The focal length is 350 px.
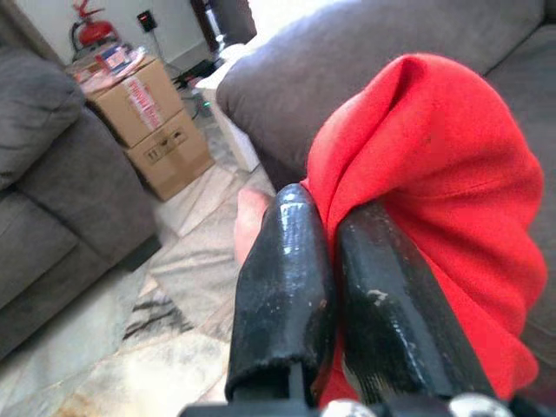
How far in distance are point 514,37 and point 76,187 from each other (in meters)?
0.908

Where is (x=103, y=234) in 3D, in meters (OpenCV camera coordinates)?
(-0.443, 0.077, 0.887)

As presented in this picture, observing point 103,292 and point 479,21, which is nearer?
point 479,21

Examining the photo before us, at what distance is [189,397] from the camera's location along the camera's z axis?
75.6cm

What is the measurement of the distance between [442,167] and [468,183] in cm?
1.3

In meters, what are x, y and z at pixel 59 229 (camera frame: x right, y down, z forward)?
(-0.508, 0.059, 0.811)

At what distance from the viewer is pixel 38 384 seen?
0.873 metres

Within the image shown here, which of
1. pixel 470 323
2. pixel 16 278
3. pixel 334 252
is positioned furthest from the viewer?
pixel 16 278

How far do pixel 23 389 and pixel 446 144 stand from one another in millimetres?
1150

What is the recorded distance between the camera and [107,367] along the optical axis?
854 millimetres

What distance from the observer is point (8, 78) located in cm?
74.8

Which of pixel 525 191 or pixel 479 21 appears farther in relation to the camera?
pixel 479 21

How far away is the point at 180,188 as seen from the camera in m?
1.182

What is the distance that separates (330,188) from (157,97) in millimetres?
1070

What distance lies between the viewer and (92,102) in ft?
3.074

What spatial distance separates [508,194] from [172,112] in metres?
1.091

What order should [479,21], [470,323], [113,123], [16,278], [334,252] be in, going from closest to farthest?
[334,252], [470,323], [479,21], [16,278], [113,123]

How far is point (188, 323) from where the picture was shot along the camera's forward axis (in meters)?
0.871

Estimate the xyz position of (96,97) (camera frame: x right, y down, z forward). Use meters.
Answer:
(-0.481, -0.282, 0.927)

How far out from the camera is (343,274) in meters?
0.061

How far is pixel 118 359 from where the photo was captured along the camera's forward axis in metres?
0.859

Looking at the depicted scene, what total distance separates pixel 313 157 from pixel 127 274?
1066 mm
